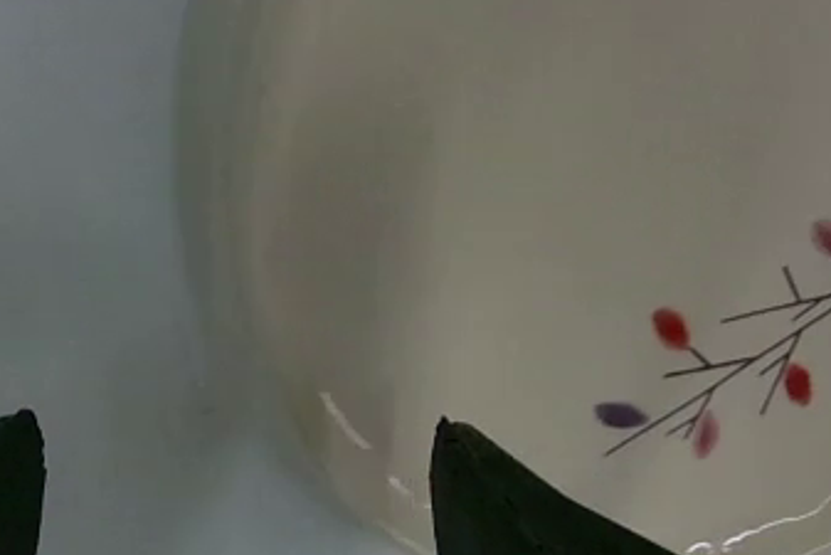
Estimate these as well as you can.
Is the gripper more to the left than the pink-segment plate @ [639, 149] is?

Yes

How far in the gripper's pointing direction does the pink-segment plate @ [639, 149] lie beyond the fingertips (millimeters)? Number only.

56

